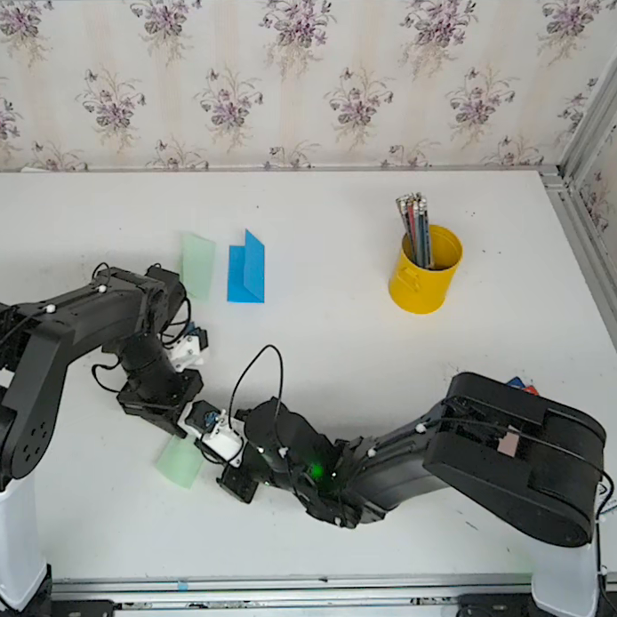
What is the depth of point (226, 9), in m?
1.038
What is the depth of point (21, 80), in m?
1.118
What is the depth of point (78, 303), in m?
0.622
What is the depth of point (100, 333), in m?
0.638
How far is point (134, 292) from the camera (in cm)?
70.1
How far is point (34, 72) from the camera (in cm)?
112.0
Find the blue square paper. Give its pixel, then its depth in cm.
(245, 273), 103.2 cm
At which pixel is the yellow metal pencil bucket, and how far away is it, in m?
(412, 287), 0.970 m
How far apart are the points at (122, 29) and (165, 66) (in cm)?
9.6
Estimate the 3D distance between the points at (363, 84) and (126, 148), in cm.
45.5
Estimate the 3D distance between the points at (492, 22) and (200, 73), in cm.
48.7
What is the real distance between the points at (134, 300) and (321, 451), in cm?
27.1
